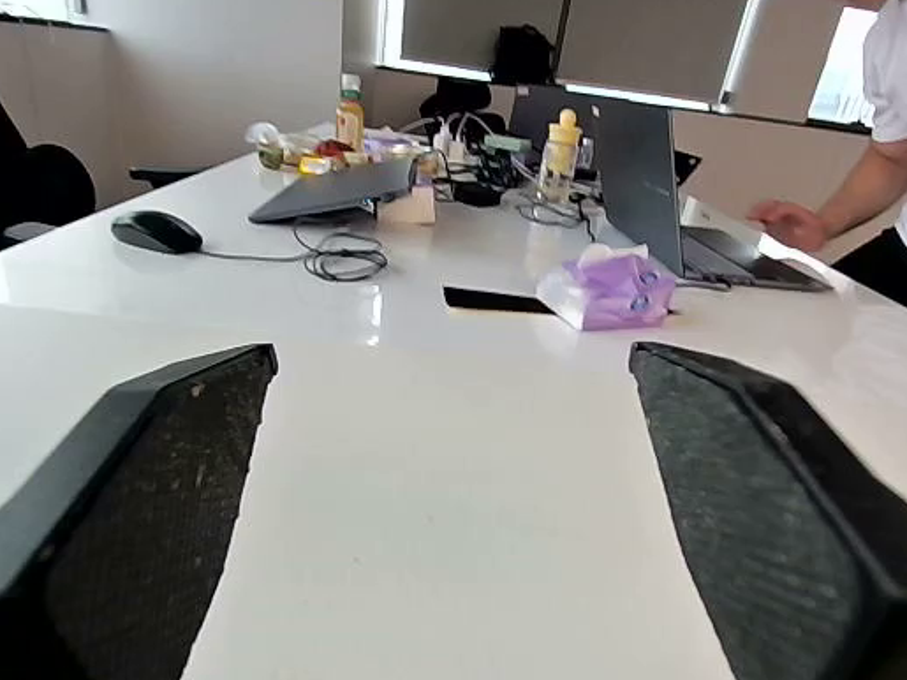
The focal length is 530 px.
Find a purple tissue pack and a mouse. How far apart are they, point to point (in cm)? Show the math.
Purple tissue pack: pixel (612, 293), depth ≈ 57.4 cm
Mouse: pixel (155, 233), depth ≈ 62.6 cm
Difference across the image ≈ 52.3 cm
Depth difference = 62.6 - 57.4 = 5.2 cm
Total distance = sqrt(difference across the image^2 + depth difference^2) = sqrt(52.3^2 + 5.2^2) = 52.6 cm
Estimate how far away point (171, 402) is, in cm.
6.9
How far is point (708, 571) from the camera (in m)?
0.073
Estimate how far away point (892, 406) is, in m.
0.509
